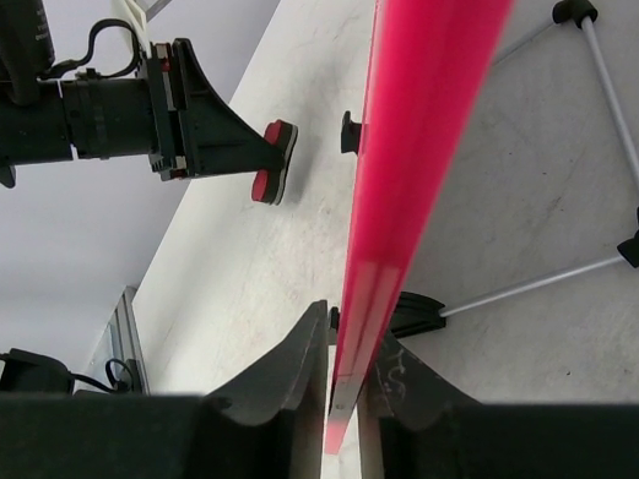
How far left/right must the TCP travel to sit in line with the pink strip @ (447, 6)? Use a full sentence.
To line the gripper up with the pink strip @ (447, 6), it needs to move 0.9 centimeters right.

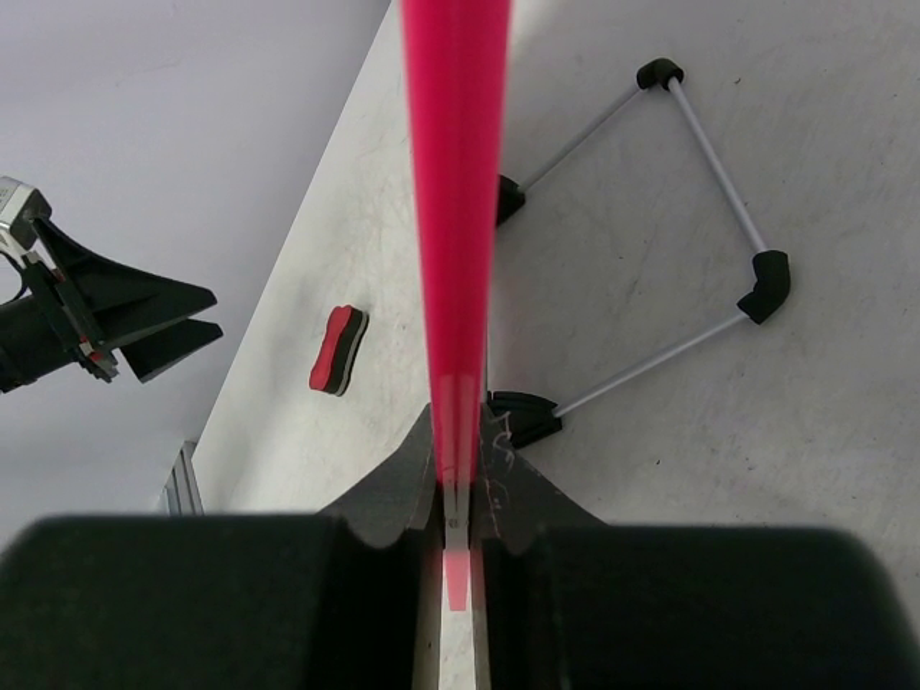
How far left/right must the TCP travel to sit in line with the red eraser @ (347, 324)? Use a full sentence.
To line the gripper up with the red eraser @ (347, 324), it needs to move 8.8 centimeters left.

